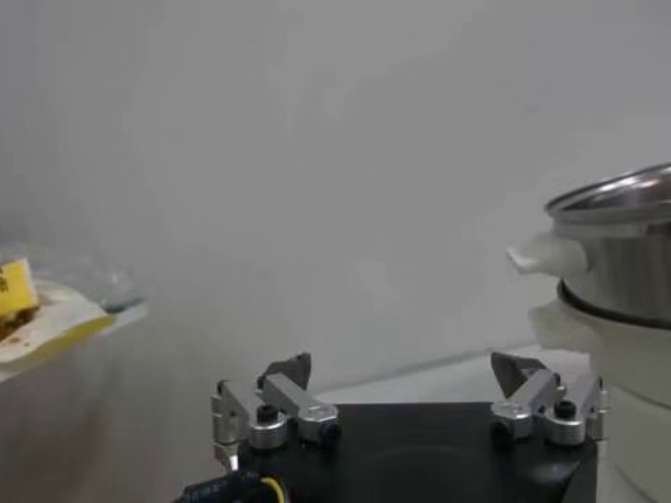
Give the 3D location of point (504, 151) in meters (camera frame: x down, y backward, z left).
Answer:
(-0.138, -0.599, -0.233)

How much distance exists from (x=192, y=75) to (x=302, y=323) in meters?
0.387

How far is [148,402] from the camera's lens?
2.452 ft

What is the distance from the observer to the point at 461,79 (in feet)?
1.952

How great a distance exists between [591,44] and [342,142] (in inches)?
14.02

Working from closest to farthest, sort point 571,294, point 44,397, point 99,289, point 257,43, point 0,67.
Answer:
point 571,294 → point 99,289 → point 257,43 → point 0,67 → point 44,397

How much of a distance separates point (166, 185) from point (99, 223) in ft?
0.402

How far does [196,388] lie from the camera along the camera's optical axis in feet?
2.394

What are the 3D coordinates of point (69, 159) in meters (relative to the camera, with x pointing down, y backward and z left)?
(-0.135, -0.696, 0.389)

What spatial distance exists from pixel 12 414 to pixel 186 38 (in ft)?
2.204

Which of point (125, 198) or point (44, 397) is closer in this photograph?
point (125, 198)

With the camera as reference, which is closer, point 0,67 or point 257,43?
point 257,43

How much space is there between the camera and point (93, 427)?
2.531 ft

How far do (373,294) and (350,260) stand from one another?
0.200 ft

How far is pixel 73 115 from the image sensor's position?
2.247 feet

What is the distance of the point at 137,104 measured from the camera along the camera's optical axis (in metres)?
0.669

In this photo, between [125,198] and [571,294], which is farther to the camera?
[125,198]

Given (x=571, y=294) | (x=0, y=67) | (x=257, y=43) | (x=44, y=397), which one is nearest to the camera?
(x=571, y=294)

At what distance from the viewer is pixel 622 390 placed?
29.1cm

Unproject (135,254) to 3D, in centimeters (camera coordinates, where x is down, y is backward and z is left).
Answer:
(0.5, -70.8, 29.9)

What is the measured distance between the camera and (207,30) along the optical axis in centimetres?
64.0

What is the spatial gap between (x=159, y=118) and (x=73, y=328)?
0.335 meters

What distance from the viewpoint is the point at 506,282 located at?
625 millimetres
